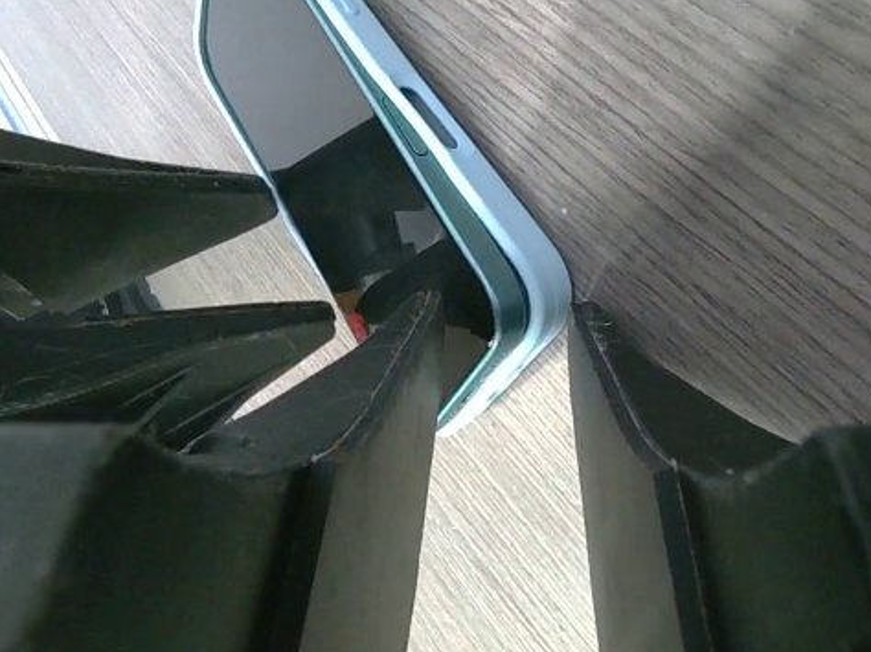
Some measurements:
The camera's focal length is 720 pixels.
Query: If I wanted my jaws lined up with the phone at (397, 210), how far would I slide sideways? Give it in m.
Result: Best guess: 0.026 m to the left.
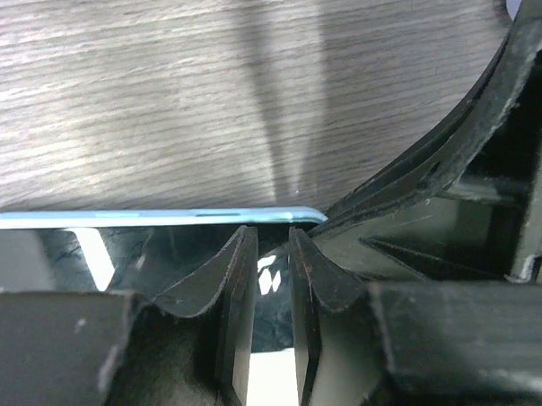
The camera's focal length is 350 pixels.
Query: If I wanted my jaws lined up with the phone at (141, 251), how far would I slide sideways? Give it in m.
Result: Best guess: 0.056 m to the left.
